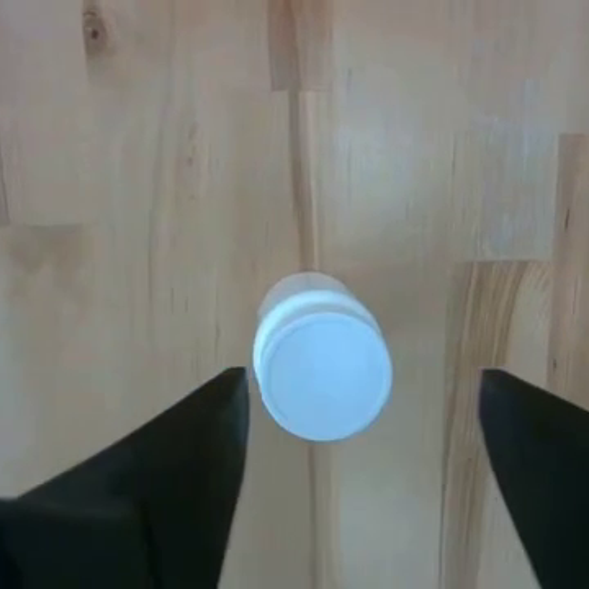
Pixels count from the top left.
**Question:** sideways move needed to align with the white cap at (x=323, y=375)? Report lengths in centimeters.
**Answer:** 0.9 cm to the left

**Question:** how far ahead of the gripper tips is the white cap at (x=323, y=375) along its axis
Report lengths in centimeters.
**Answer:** 3.0 cm

